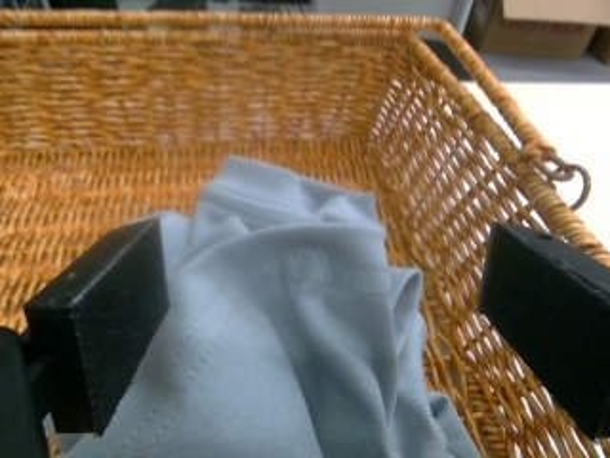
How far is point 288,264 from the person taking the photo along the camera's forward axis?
5.73 inches

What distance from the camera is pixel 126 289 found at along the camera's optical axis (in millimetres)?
78

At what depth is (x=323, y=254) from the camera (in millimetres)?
145

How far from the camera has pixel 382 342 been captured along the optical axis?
13.7 centimetres

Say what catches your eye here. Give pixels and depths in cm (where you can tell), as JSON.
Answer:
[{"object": "wicker basket", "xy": [450, 172], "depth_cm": 22.7}, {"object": "crumpled grey cloth", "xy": [298, 313]}]

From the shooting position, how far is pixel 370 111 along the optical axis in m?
0.31

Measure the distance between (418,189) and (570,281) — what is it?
179mm

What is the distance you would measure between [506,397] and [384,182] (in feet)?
0.49

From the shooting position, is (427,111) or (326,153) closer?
(427,111)

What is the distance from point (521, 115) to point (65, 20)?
27.7 centimetres

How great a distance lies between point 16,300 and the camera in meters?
0.20

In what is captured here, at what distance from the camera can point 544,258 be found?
0.273 ft

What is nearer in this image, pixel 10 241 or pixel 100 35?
pixel 10 241

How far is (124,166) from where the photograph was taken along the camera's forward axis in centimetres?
28.0

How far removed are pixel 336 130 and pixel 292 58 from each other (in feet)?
0.21

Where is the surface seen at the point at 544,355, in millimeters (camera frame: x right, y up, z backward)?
(47, -25, -83)

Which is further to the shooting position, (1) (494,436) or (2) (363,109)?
(2) (363,109)

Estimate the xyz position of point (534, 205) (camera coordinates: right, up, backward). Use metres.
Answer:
(0.095, 0.010, -0.175)
